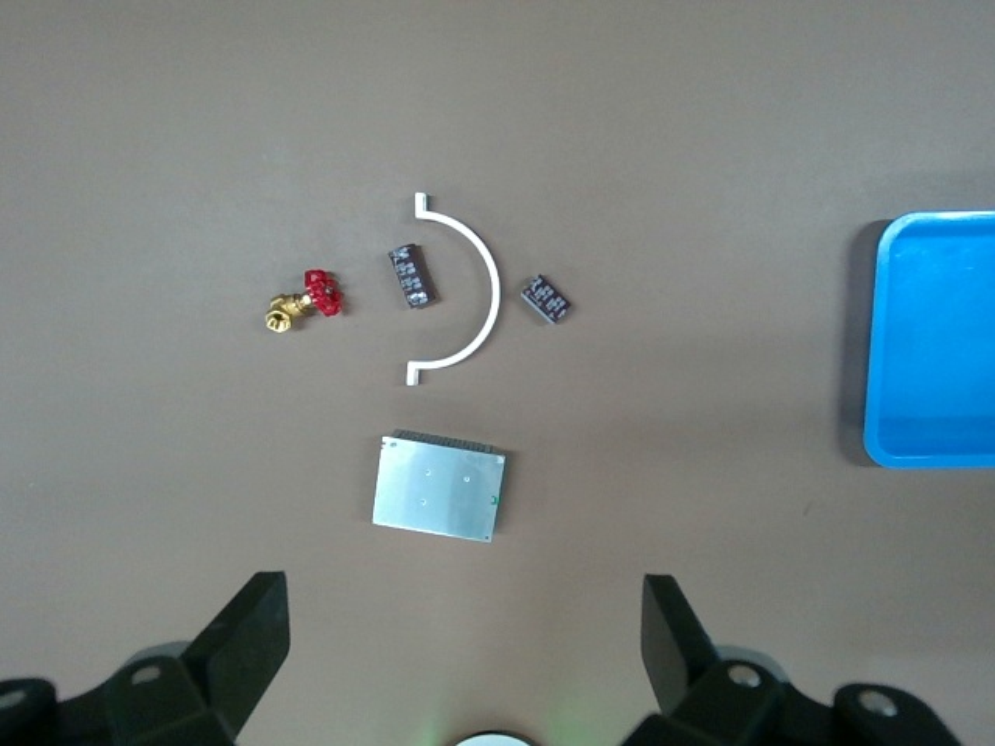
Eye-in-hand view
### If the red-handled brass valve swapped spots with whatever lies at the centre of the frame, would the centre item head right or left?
left

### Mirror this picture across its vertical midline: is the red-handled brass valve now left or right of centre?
right

